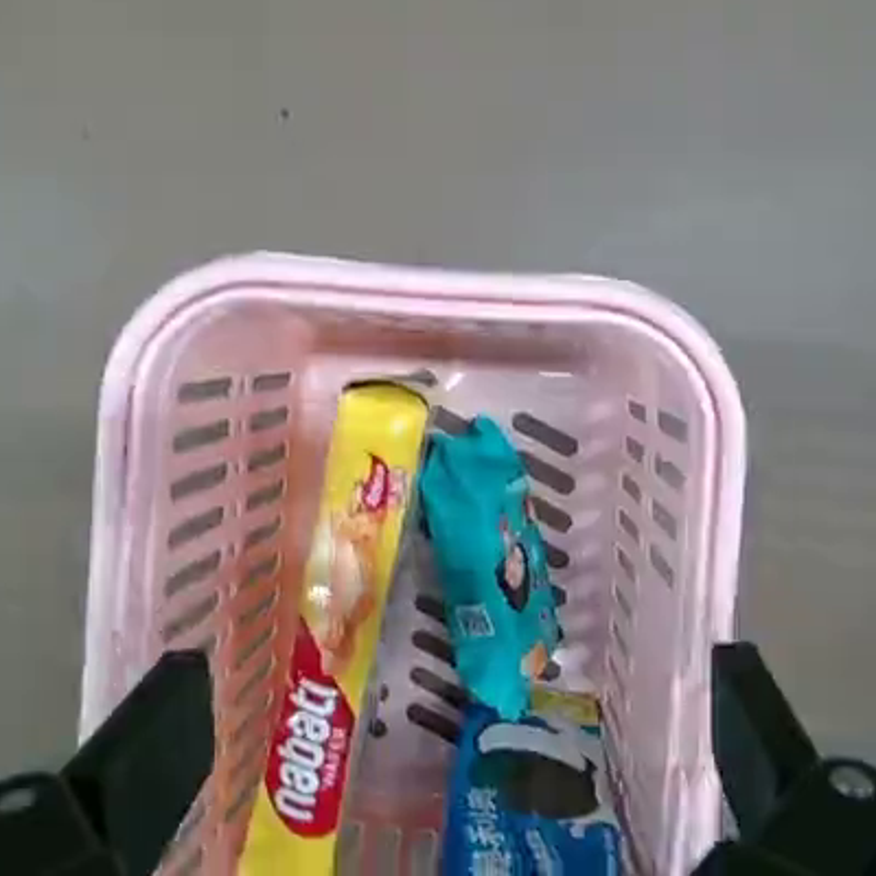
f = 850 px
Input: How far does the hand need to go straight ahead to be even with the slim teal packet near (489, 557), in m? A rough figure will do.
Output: The slim teal packet near (489, 557): 0.20 m.
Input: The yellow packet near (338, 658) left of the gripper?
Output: yes
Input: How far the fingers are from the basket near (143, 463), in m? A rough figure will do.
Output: Around 0.16 m, I'd say.
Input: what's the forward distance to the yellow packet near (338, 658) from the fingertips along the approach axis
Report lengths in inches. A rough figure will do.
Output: The yellow packet near (338, 658) is 6 in ahead.
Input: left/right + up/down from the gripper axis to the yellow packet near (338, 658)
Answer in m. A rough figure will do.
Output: It's 0.06 m left and 0.08 m down.
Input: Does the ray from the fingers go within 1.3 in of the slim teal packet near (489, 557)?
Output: no
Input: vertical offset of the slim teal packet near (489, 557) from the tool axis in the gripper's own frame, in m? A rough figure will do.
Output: Move the gripper 0.06 m down.
